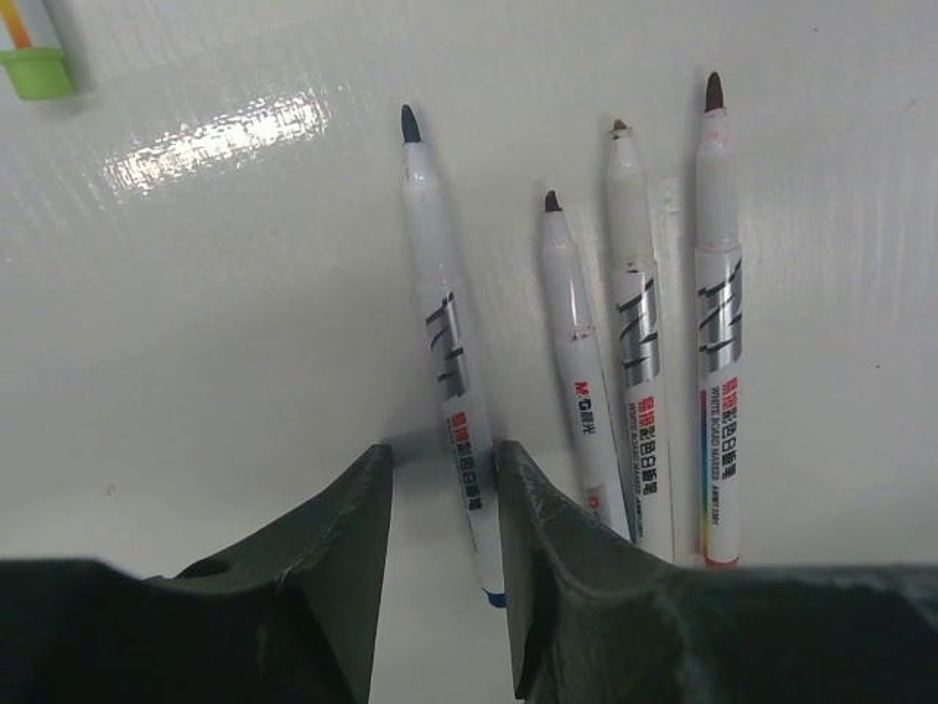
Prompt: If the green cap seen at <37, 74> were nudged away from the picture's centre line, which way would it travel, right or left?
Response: left

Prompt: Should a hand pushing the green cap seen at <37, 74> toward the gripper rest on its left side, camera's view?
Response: yes

